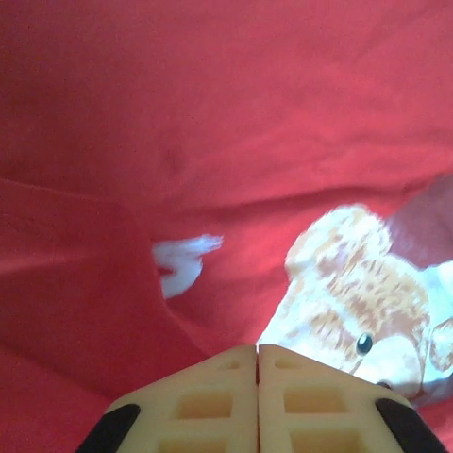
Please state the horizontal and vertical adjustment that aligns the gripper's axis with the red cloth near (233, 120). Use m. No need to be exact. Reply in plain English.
In gripper coordinates, pointing the fingers straight at the red cloth near (233, 120) calls for a shift of 0.01m to the left and 0.05m up.

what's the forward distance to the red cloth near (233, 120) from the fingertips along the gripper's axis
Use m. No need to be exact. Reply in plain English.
In the pointing direction, the distance still to close between the jaws and the red cloth near (233, 120) is 0.07m.

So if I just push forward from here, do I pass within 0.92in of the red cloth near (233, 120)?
No.

